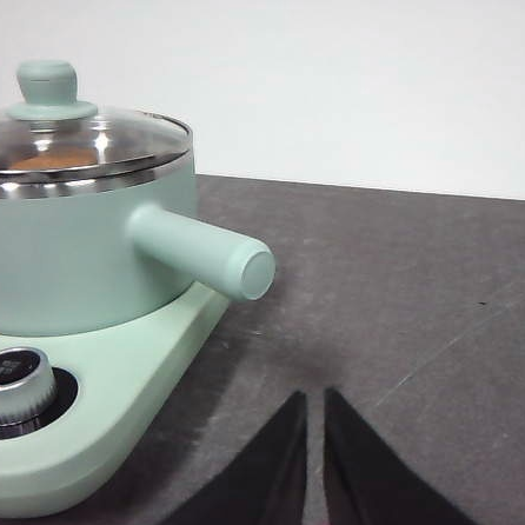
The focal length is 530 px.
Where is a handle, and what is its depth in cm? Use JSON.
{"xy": [234, 264], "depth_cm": 24.5}
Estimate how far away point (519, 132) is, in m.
0.664
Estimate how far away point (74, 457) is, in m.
0.222
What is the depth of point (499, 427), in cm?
32.0
